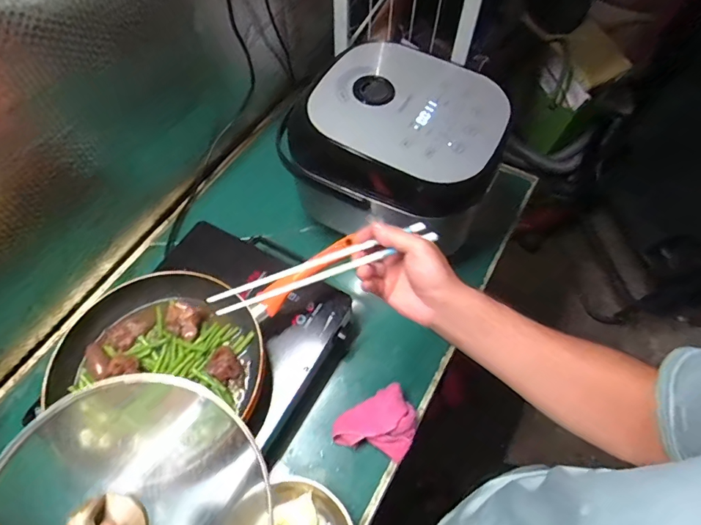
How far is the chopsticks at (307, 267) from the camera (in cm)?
47.4
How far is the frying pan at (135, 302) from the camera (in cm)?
61.9
